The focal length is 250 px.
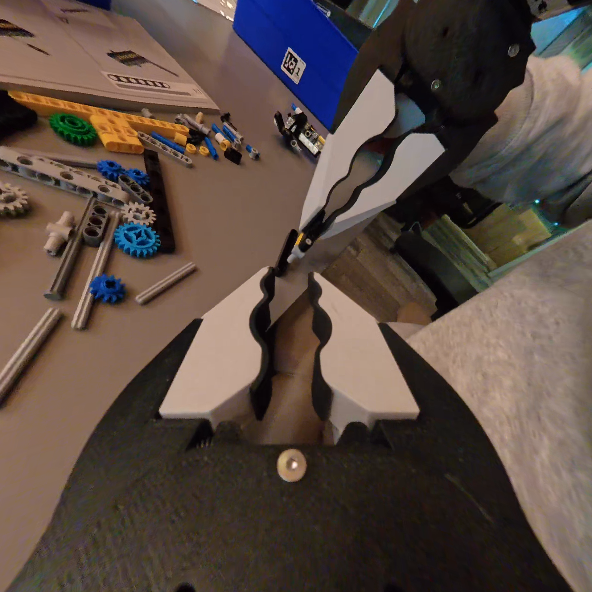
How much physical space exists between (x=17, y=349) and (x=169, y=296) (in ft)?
0.20

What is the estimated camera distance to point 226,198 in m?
0.20

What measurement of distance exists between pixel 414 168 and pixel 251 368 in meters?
0.17

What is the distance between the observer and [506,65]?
14.0cm

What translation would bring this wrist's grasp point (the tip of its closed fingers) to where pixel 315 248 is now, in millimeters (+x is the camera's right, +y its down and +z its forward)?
(19, -31, 85)

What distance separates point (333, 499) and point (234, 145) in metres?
0.28

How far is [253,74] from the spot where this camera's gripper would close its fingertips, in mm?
398

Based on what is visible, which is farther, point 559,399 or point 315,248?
point 315,248

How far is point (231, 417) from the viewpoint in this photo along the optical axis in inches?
2.57

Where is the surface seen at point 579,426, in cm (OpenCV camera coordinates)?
(13.3, 6.1, 11.6)

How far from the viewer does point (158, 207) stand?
0.509 ft

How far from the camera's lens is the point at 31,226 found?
11.9 cm

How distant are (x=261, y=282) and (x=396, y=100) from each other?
15.8 centimetres

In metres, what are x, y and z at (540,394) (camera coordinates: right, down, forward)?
(0.132, 0.053, 0.134)

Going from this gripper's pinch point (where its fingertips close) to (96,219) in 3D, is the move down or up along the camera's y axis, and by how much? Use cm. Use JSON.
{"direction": "up", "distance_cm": 2.6}

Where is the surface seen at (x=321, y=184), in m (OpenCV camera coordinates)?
(0.017, -0.075, 0.167)

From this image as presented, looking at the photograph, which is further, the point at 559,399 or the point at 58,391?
the point at 559,399

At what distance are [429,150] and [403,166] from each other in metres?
0.02

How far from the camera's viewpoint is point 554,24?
3517 mm

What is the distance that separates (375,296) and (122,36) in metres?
1.56

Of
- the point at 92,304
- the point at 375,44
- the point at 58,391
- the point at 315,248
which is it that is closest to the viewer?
the point at 58,391

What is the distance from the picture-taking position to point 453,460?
0.179 feet

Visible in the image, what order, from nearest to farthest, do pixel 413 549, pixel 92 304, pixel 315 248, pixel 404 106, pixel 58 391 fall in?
pixel 413 549
pixel 58 391
pixel 92 304
pixel 404 106
pixel 315 248

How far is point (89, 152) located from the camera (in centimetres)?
15.6

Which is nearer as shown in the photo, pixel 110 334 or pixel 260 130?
pixel 110 334

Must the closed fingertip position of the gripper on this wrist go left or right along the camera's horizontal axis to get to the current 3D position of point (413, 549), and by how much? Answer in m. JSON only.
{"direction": "right", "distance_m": 0.019}

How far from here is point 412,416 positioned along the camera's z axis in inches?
2.50
